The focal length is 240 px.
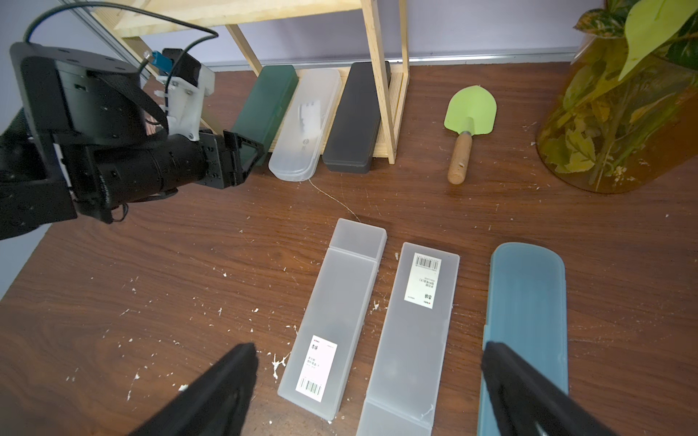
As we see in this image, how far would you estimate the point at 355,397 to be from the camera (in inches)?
11.16

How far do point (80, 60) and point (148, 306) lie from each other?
335mm

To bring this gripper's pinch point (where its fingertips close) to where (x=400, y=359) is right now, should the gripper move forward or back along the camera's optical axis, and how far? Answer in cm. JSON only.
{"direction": "forward", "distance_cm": 17.8}

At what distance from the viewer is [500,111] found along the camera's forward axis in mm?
394

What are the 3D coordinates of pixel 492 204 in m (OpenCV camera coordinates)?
(0.183, -0.019, 0.337)

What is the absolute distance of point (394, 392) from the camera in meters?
0.263

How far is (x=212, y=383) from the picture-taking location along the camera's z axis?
7.0 cm

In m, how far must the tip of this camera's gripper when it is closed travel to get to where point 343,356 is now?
0.217

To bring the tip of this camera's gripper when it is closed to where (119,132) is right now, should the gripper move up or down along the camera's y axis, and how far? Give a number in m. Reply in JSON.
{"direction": "up", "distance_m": 0.124}

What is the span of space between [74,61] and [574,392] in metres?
0.523

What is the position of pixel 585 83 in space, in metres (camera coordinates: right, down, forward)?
(0.248, -0.140, 0.269)

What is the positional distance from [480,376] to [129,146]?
0.421 metres

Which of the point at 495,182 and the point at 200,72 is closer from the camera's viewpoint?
the point at 200,72

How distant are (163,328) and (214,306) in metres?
0.086

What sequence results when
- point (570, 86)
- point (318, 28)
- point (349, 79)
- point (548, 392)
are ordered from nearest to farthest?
1. point (548, 392)
2. point (570, 86)
3. point (349, 79)
4. point (318, 28)

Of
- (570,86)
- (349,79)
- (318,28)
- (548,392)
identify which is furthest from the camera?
(318,28)

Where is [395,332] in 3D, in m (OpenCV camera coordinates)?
(0.041, 0.124, 0.284)

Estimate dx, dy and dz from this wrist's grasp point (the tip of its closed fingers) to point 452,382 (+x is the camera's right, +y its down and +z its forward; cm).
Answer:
(10.1, 11.7, 17.3)

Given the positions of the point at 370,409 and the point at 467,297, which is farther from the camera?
the point at 467,297

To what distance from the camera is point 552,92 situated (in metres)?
0.388

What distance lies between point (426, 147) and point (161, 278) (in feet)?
1.589

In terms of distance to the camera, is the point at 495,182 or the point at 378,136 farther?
the point at 378,136

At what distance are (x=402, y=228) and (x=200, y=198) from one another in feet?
1.260

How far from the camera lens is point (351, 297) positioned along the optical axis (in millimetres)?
311

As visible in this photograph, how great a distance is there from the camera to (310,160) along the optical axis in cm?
38.6

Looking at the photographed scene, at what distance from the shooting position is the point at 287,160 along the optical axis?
1.300ft

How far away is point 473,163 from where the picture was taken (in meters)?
0.367
